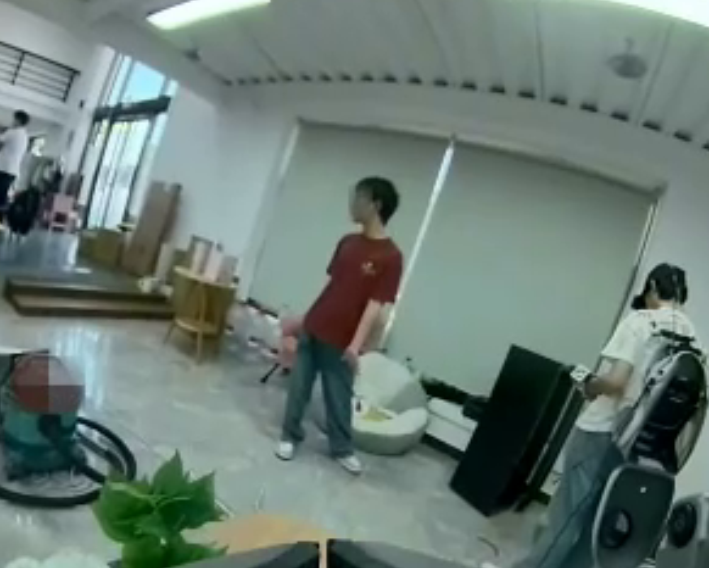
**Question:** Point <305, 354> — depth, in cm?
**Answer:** About 207.6 cm.

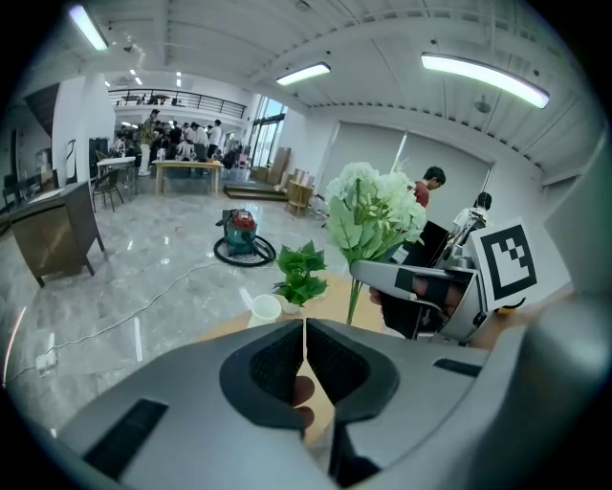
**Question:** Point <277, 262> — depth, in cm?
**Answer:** About 55.5 cm.

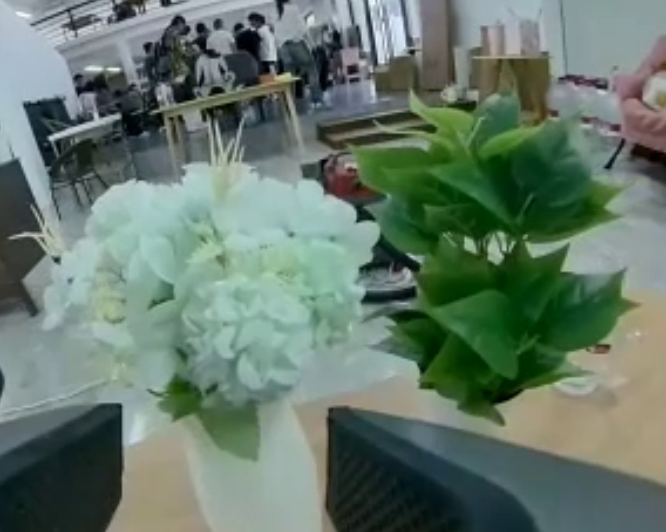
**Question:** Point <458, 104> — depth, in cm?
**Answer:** About 370.3 cm.

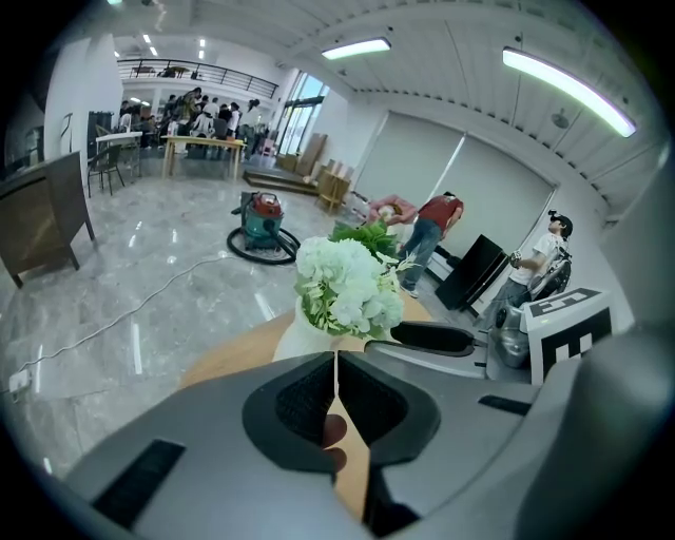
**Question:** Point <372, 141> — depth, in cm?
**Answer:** About 294.1 cm.

